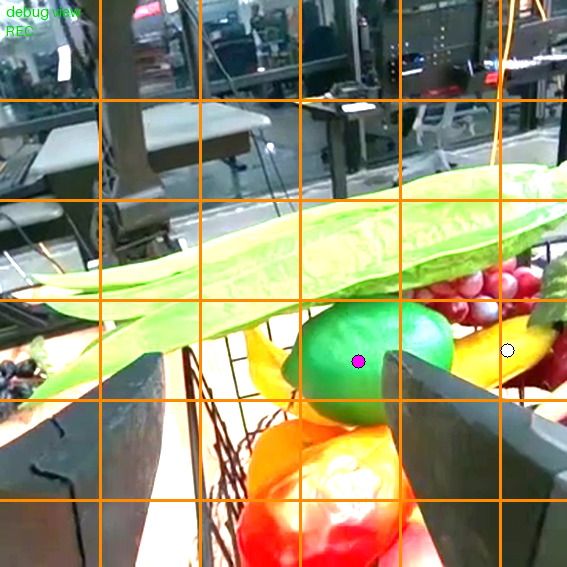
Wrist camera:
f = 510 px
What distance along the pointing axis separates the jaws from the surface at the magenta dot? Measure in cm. 11.4 centimetres.
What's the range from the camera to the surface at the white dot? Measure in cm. 27.2 centimetres.
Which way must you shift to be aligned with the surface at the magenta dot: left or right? Right.
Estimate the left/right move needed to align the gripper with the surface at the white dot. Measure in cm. Right: 13.6 centimetres.
